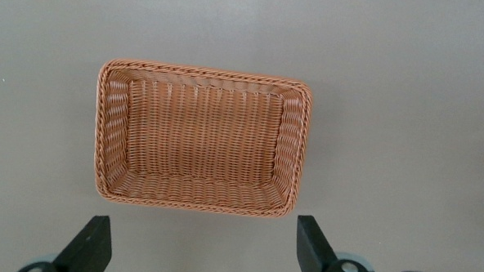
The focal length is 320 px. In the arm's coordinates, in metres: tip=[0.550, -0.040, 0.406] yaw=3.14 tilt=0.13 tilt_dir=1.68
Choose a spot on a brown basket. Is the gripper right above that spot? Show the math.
Brown basket: pixel (199, 73)
Going straight down, the gripper lands at: (215, 88)
Offset right in the picture: about -0.024 m
Offset up in the picture: about 0.034 m
Picture right, in the arm's axes = (cos(yaw), sin(yaw)) = (cos(3.14), sin(3.14)) = (-1.000, 0.002)
Picture up, in the arm's axes = (-sin(yaw), cos(yaw)) = (-0.002, -1.000)
Move = offset right * picture right + offset up * picture up = -0.024 * (-1.000, 0.002) + 0.034 * (-0.002, -1.000) = (0.024, -0.034) m
New position = tip + move = (0.550, -0.040) + (0.024, -0.034) = (0.574, -0.074) m
Length of the move = sqrt(0.024^2 + (-0.034)^2) = 0.042 m
Lined up (within 0.02 m)? 0.042 >= 0.02, so no
